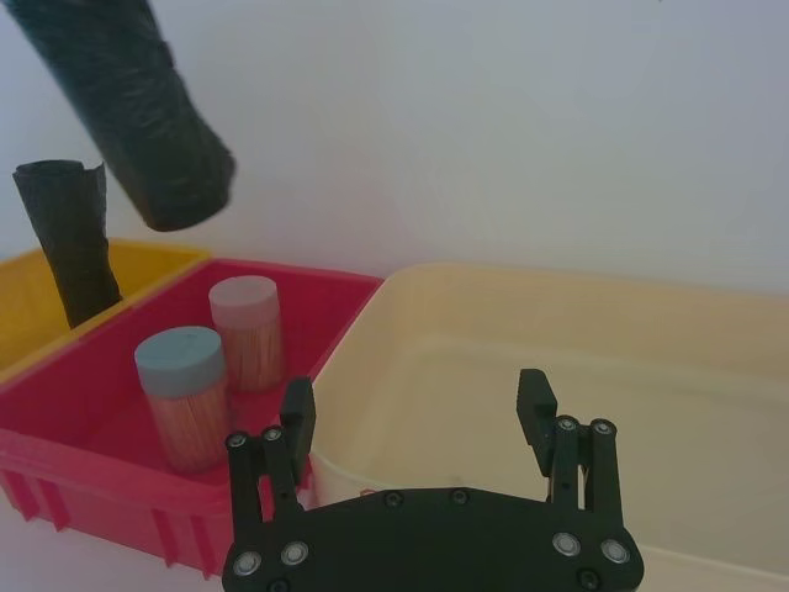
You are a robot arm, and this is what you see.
Prompt: In the real world, how wide is the pale pink lid at column 244, row 301?
Response: 1.8 inches

Prompt: What's the depth of the blue lid at column 179, row 360 in this frame?
Response: 11.0 inches

Prompt: Checking: how far is the pale pink lid at column 244, row 301 from my camera right now?
Response: 13.7 inches

